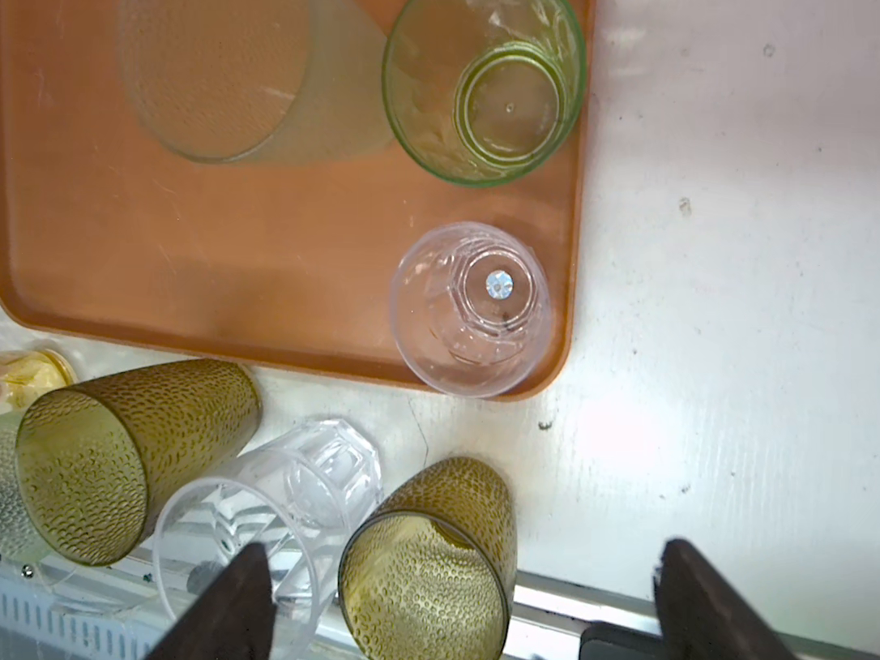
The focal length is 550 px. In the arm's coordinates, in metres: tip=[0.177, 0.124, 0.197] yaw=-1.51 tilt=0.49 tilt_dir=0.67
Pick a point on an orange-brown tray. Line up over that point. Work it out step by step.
Orange-brown tray: pixel (144, 247)
Where the gripper would land: (556, 341)
Error right in the picture ~ -0.250 m
Error up in the picture ~ 0.041 m
Picture right, in the arm's axes = (cos(yaw), sin(yaw)) = (cos(-1.51), sin(-1.51)) = (0.061, -0.998)
Picture up, in the arm's axes = (-sin(yaw), cos(yaw)) = (0.998, 0.061)
Move = error right * picture right + error up * picture up = -0.250 * (0.061, -0.998) + 0.041 * (0.998, 0.061) = (0.026, 0.252) m
Target = tip + move = (0.177, 0.124) + (0.026, 0.252) = (0.203, 0.376) m
Distance to move = sqrt(0.026**2 + 0.252**2) = 0.253 m
Lined up to begin with (within 0.02 m)? 0.253 >= 0.02, so no
